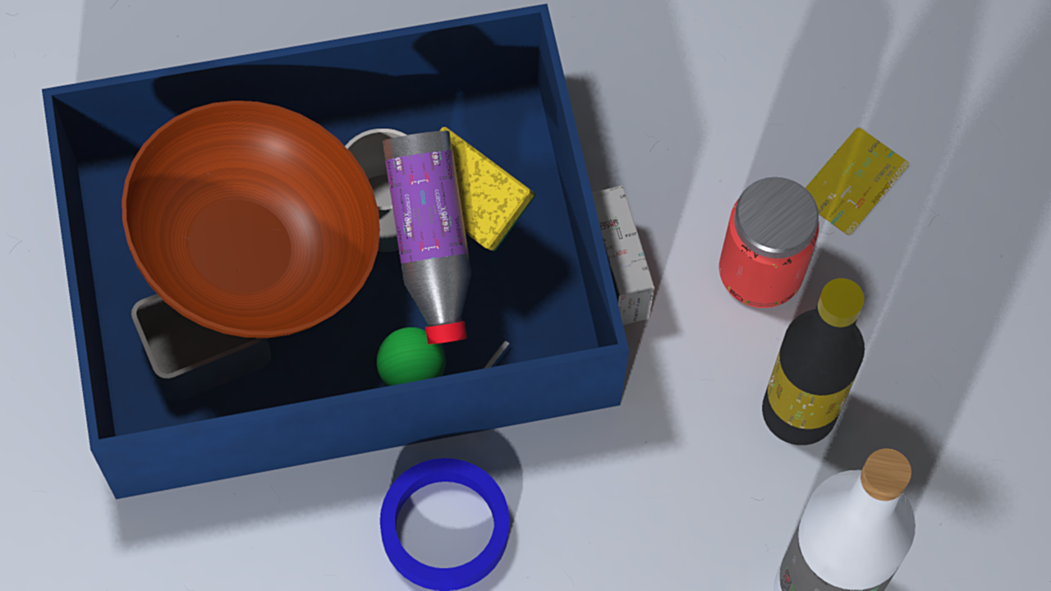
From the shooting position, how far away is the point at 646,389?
1770 mm

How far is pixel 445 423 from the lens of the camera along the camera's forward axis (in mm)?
1720

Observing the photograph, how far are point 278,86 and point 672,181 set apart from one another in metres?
0.332

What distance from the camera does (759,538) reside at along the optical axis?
172.5 cm

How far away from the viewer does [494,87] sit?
186.4cm

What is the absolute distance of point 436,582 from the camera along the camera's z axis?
5.521 ft

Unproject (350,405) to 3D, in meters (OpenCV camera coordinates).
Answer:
(-0.129, 0.081, 1.641)

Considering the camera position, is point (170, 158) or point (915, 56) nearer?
point (170, 158)

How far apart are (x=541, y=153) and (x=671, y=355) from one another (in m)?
0.205

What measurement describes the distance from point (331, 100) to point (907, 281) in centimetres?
49.2

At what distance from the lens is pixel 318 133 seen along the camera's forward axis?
5.667ft

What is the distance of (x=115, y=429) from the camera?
5.733 feet

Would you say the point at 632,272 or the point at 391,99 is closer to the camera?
the point at 632,272

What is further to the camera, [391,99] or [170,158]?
[391,99]

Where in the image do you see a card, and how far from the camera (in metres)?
[855,180], 1.843 metres

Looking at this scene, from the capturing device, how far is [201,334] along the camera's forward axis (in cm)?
177.6

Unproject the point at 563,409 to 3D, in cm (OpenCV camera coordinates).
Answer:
(3.0, 8.9, 174.6)

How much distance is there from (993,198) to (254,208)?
60.5 centimetres
